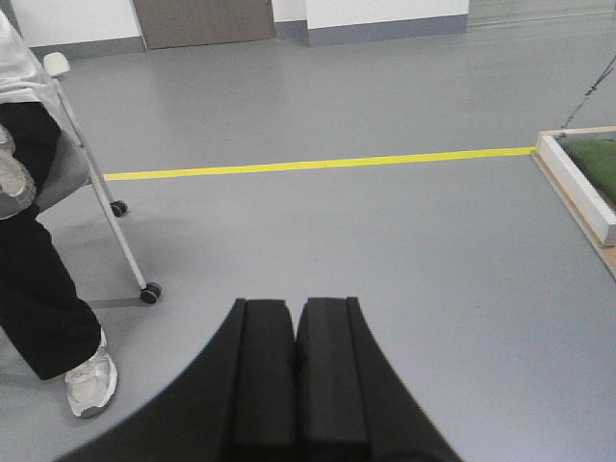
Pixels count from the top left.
| estimated depth of point (197,342) | 125.3 centimetres |
| point (180,166) distance from viewpoint | 201.7 centimetres |
| measured depth of point (485,362) | 110.0 centimetres |
